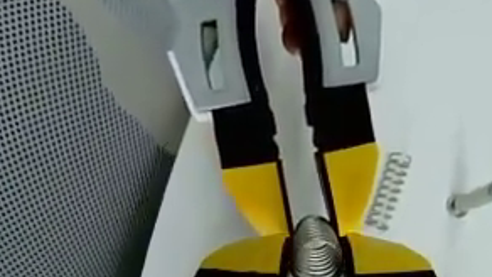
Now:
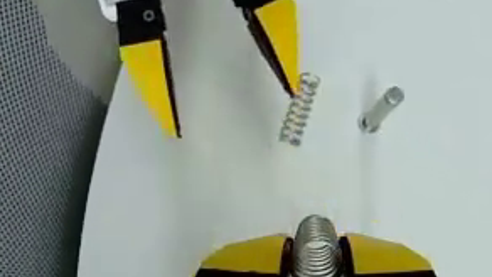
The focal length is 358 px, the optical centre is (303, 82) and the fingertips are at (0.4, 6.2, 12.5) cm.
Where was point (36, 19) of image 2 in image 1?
[90, 59]
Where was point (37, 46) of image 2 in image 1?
[91, 87]
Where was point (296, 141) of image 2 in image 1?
[384, 226]
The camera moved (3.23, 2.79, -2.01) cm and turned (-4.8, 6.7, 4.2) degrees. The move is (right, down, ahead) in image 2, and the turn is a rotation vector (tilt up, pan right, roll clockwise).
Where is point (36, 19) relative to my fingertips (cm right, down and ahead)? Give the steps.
In image 1: (90, 59)
Lens distortion: too large to triangulate
Depth ≈ 20.4 cm
Right of the camera ≈ -19.5 cm
Down from the camera ≈ -4.6 cm
From the fingertips = (right, down, depth) − fingertips = (-19.5, -4.6, 20.4) − (0.4, 6.2, 12.5) = (-19.9, -10.8, 7.9) cm
Would the fingertips close on that exact spot? no
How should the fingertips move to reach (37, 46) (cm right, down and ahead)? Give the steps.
In image 1: (91, 87)
Lens distortion: too large to triangulate
Depth ≈ 20.8 cm
Right of the camera ≈ -19.5 cm
Down from the camera ≈ -2.6 cm
From the fingertips = (right, down, depth) − fingertips = (-19.5, -2.6, 20.8) − (0.4, 6.2, 12.5) = (-19.9, -8.8, 8.3) cm
Would the fingertips close on that exact spot? no
